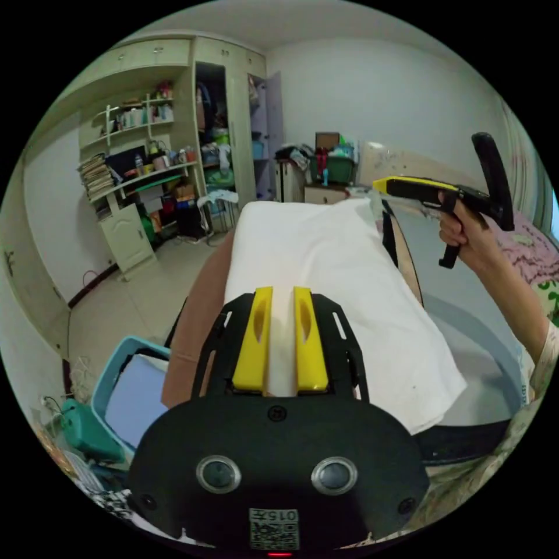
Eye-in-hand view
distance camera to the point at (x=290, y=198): 2.49 m
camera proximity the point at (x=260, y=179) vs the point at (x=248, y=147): the point at (x=248, y=147)
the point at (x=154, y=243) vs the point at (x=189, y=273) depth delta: 0.35 m
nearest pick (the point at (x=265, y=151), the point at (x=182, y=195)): the point at (x=182, y=195)
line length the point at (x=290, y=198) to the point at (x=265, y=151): 1.35 m
